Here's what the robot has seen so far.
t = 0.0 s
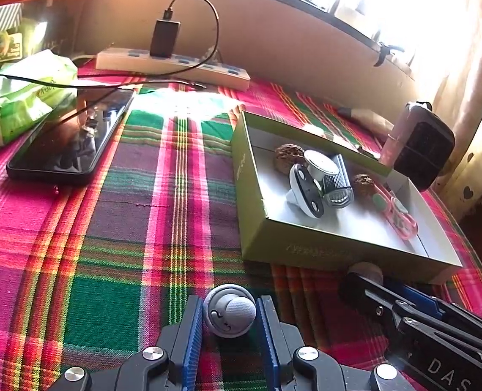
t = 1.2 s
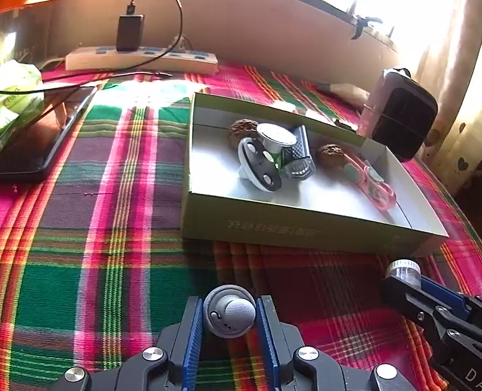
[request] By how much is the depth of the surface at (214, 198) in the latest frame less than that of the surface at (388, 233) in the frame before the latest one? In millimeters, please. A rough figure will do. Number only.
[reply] 111
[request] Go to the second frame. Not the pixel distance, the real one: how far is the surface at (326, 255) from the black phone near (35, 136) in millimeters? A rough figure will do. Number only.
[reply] 267
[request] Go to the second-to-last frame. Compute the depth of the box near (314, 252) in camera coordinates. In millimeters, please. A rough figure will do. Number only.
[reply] 151
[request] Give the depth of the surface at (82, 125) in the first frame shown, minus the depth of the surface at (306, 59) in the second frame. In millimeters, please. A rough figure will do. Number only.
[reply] -369
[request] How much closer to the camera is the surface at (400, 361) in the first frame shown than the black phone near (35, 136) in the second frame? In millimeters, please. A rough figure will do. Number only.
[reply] 108
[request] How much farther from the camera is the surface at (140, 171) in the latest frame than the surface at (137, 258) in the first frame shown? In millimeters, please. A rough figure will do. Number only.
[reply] 52
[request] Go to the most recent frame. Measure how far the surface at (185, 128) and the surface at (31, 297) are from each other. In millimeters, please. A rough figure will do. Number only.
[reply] 195
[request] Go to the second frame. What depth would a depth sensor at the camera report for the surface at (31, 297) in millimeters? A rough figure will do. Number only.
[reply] 95
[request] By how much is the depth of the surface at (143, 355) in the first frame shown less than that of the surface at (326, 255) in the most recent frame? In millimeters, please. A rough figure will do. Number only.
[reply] 106
